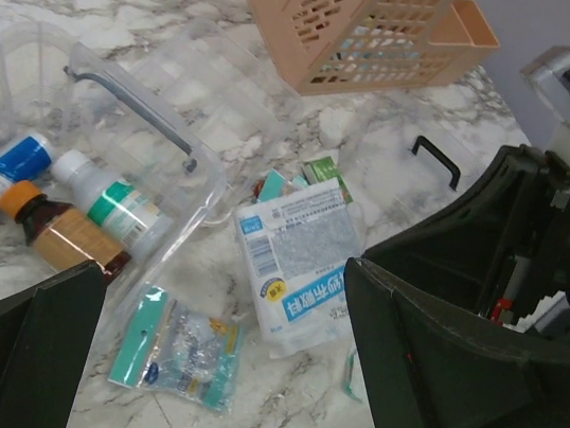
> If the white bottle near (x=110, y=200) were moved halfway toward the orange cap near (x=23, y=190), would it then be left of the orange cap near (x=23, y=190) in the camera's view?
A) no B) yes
A
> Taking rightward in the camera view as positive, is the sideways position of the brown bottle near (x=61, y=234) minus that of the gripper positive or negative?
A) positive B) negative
B
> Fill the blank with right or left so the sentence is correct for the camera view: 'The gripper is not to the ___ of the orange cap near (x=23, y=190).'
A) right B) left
B
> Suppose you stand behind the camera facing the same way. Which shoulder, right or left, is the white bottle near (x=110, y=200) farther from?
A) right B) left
A
